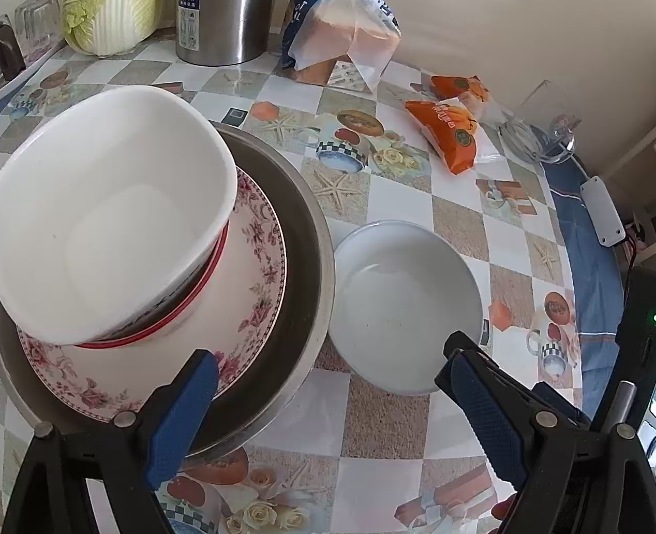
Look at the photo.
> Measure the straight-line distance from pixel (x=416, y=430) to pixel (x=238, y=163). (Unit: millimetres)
230 millimetres.
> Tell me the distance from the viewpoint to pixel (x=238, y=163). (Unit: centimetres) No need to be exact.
20 centimetres.
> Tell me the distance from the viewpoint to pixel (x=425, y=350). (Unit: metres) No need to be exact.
0.22 metres.
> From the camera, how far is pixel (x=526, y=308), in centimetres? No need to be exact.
28 centimetres.
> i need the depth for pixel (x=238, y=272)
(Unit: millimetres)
190 millimetres.
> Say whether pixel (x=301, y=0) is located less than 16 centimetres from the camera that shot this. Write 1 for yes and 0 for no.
0
